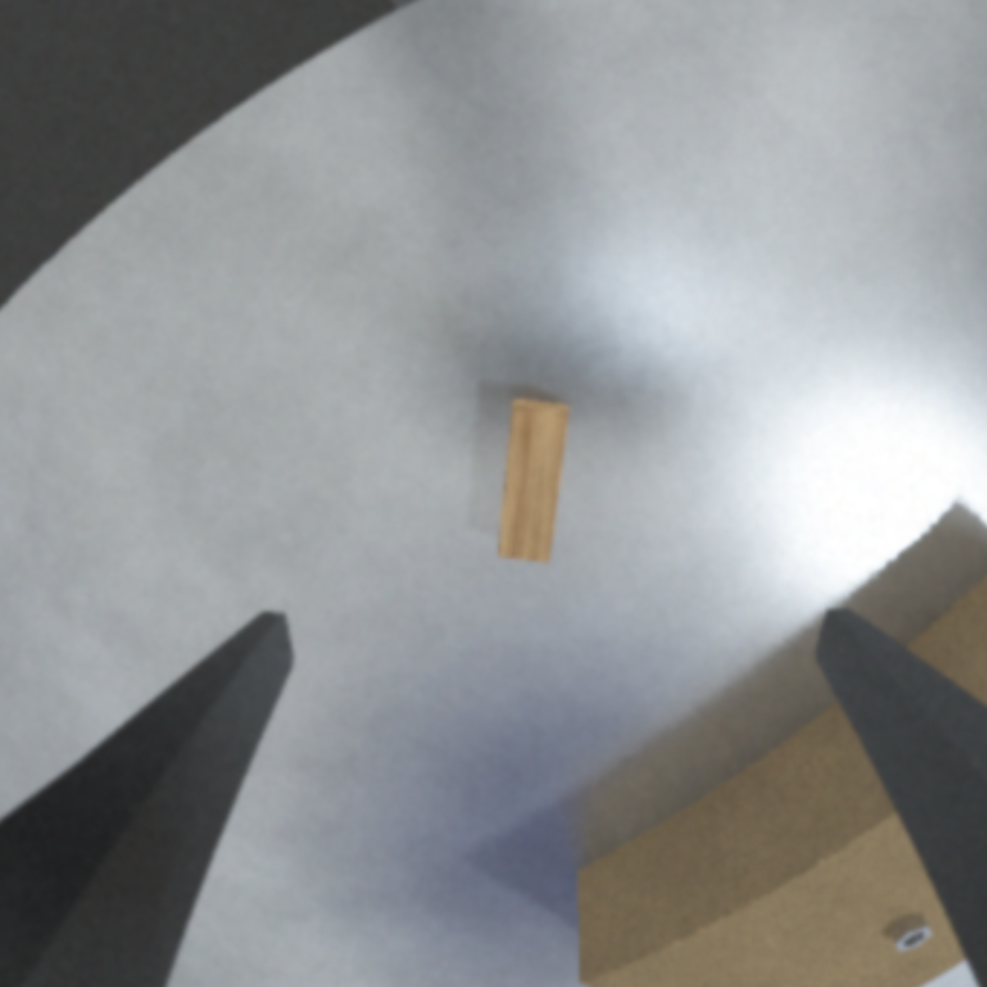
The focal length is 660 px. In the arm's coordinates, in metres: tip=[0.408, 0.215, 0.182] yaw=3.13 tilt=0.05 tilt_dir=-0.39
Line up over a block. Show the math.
Block: pixel (531, 479)
Going straight down, the gripper lands at: (558, 490)
Error right in the picture ≈ -0.009 m
Error up in the picture ≈ 0.003 m
Picture right, in the arm's axes = (cos(yaw), sin(yaw)) = (cos(3.13), sin(3.13)) = (-1.000, 0.012)
Picture up, in the arm's axes = (-sin(yaw), cos(yaw)) = (-0.012, -1.000)
Move = error right × picture right + error up × picture up = -0.009 × (-1.000, 0.012) + 0.003 × (-0.012, -1.000) = (0.009, -0.003) m
New position = tip + move = (0.408, 0.215) + (0.009, -0.003) = (0.417, 0.212) m
Length of the move = √(0.009² + (-0.003)²) = 0.009 m
Lined up before moving (within 0.02 m)? 0.009 < 0.02, so yes
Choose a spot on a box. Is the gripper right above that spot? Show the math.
Box: pixel (826, 849)
Going straight down, the gripper lands at: (558, 490)
Error right in the picture ≈ 0.099 m
Error up in the picture ≈ -0.120 m
Picture right, in the arm's axes = (cos(yaw), sin(yaw)) = (cos(3.13), sin(3.13)) = (-1.000, 0.012)
Picture up, in the arm's axes = (-sin(yaw), cos(yaw)) = (-0.012, -1.000)
Move = error right × picture right + error up × picture up = 0.099 × (-1.000, 0.012) + (-0.120) × (-0.012, -1.000) = (-0.098, 0.121) m
New position = tip + move = (0.408, 0.215) + (-0.098, 0.121) = (0.310, 0.336) m
Length of the move = √((-0.098)² + 0.121²) = 0.156 m
Lined up (within 0.02 m)? 0.156 ≥ 0.02, so no
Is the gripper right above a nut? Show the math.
Nut: pixel (910, 933)
Going straight down, the gripper lands at: (558, 490)
Error right in the picture ≈ 0.154 m
Error up in the picture ≈ -0.176 m
Picture right, in the arm's axes = (cos(yaw), sin(yaw)) = (cos(3.13), sin(3.13)) = (-1.000, 0.012)
Picture up, in the arm's axes = (-sin(yaw), cos(yaw)) = (-0.012, -1.000)
Move = error right × picture right + error up × picture up = 0.154 × (-1.000, 0.012) + (-0.176) × (-0.012, -1.000) = (-0.152, 0.178) m
New position = tip + move = (0.408, 0.215) + (-0.152, 0.178) = (0.256, 0.393) m
Length of the move = √((-0.152)² + 0.178²) = 0.234 m
Lined up (within 0.02 m)? 0.234 ≥ 0.02, so no
